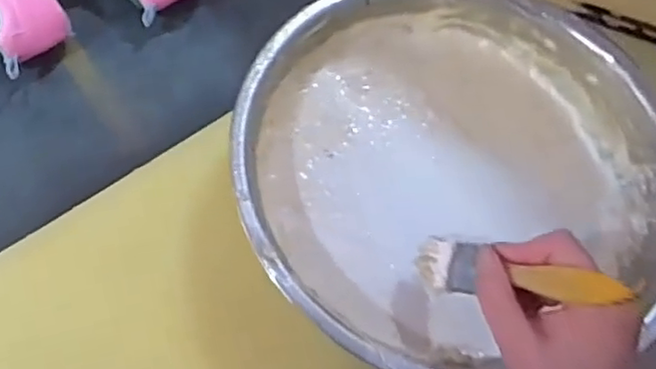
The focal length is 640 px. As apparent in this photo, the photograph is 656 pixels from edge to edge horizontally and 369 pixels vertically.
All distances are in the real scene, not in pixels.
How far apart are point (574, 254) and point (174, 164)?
0.317m

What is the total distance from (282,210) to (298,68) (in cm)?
12.9

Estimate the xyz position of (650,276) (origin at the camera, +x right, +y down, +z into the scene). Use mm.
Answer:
(223, 63, 535)

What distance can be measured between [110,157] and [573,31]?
0.434 m

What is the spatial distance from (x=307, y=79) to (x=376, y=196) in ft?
0.395

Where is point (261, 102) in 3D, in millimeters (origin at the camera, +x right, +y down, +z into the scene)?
(-59, -70, 540)

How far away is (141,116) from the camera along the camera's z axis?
2.094 ft

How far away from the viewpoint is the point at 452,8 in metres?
0.597

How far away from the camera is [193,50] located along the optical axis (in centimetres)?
67.1

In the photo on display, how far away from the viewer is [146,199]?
1.845ft

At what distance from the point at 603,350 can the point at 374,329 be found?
0.160 meters

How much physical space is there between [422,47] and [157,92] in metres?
0.268

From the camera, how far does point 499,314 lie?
43.6 centimetres

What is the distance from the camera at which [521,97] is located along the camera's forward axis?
23.93 inches

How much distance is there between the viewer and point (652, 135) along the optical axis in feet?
1.864

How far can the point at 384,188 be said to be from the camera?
22.49 inches

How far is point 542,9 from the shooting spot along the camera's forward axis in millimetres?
596

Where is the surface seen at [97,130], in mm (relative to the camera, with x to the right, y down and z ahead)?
(-239, -56, 629)
